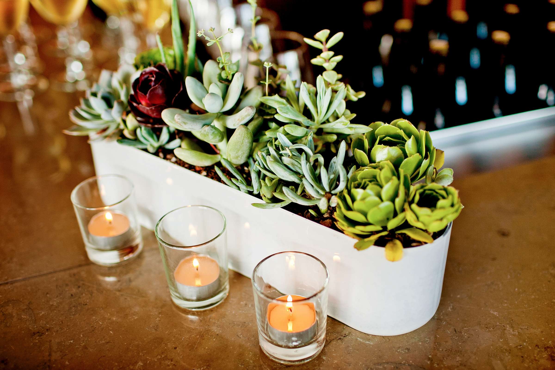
How far from the camera would you say the glass votive holder near [291, 306] is?
approximately 0.44 metres
need distance the tea light candle near [292, 321] to the dark red succulent rosette near [156, 94]
approximately 0.23 metres
What is the true 3D distance from the glass votive holder near [291, 306] to the white rectangular planter near [282, 231]?
approximately 0.07 metres
Tell me how far it is between the spot at [221, 225] and the small green leaf sprig near [331, 63].
approximately 0.16 metres
What is the depth value of the small green leaf sprig near [331, 63]?
approximately 0.49 metres
